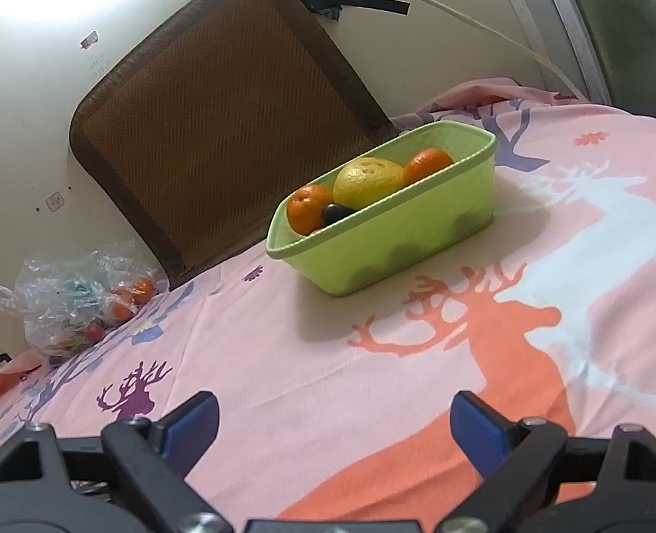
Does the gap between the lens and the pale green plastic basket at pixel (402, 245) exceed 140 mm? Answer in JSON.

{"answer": true}

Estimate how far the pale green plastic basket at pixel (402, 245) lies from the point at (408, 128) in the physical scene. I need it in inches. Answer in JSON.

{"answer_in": 12.9}

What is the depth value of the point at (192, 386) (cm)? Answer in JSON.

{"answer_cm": 29.4}

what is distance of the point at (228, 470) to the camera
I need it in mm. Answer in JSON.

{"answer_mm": 205}

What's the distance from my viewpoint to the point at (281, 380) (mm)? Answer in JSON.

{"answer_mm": 249}

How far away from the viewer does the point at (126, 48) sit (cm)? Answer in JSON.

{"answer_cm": 51.5}

